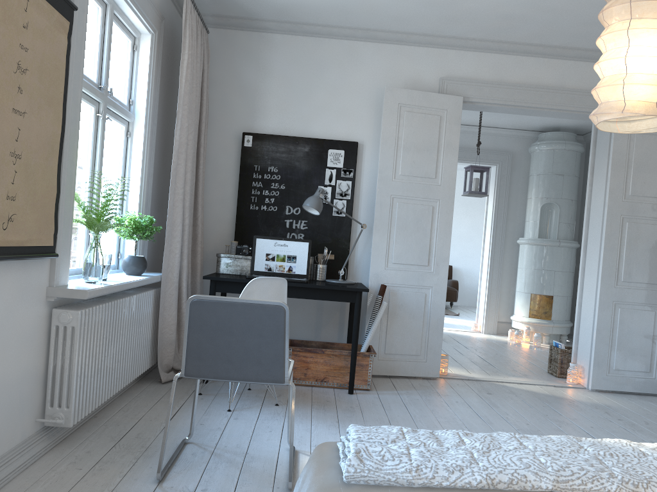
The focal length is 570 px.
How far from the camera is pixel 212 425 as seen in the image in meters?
3.14

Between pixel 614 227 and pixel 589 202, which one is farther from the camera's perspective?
pixel 589 202

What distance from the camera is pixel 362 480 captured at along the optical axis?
3.92 feet

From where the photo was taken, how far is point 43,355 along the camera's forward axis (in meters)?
2.60

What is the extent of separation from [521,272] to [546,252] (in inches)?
17.2

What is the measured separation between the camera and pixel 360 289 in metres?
3.97

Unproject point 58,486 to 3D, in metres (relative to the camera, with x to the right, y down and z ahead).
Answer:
(-1.07, 0.91, 2.26)

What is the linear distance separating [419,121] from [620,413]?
266cm

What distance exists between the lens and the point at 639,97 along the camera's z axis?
6.71 feet

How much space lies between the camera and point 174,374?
4.00m

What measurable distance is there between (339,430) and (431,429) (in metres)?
0.57

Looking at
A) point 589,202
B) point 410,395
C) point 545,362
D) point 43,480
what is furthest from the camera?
point 545,362

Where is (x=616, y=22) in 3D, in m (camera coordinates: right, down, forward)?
(1.08, -0.87, 2.12)

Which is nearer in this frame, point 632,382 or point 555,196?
point 632,382

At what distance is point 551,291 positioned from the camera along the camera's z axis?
23.7 ft

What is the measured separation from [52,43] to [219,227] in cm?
245

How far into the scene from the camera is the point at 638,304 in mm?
4733

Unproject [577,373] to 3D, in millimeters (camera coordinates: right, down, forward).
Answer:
(2147, 1015, 4913)

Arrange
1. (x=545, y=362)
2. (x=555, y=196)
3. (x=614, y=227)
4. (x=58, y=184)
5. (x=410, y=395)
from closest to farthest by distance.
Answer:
(x=58, y=184)
(x=410, y=395)
(x=614, y=227)
(x=545, y=362)
(x=555, y=196)

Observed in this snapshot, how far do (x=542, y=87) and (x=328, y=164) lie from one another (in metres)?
1.89

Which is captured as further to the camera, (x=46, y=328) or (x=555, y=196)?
(x=555, y=196)

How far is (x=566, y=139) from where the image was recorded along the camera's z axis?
729cm

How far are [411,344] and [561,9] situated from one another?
8.90ft
